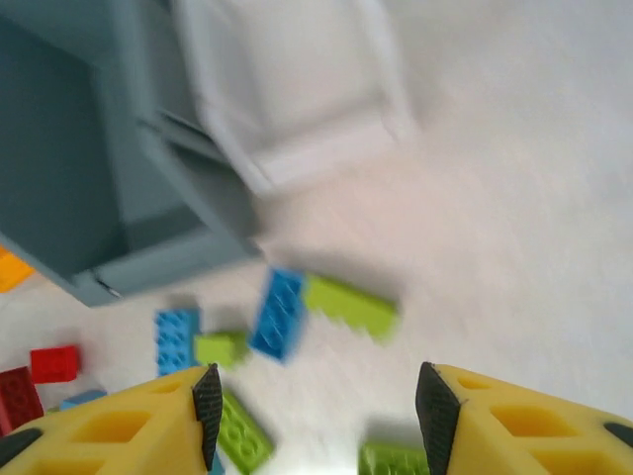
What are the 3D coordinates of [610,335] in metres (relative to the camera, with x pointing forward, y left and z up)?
(0.232, -0.180, -0.058)

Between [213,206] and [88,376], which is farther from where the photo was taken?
[88,376]

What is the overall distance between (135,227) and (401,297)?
24.2 centimetres

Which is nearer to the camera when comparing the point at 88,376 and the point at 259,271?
the point at 259,271

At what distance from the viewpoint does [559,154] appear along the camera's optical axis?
0.805ft

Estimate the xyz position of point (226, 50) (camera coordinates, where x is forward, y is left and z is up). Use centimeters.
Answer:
(28.8, 6.3, 14.0)

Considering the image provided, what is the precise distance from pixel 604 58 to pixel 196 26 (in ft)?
0.850

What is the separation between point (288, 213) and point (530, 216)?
170 millimetres

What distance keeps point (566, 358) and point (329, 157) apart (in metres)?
0.196

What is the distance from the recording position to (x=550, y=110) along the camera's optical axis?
248mm

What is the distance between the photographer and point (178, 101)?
0.236 meters

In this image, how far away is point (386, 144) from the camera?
9.90 inches

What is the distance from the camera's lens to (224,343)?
0.933ft

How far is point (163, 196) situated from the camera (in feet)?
1.126

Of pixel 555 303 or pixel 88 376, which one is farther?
pixel 88 376

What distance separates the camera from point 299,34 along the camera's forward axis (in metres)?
0.309

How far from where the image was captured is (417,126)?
27.6cm

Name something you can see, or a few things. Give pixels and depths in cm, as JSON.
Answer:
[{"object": "white tray", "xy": [296, 89], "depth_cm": 30.8}, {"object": "blue brick", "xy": [280, 311], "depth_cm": 28.3}]
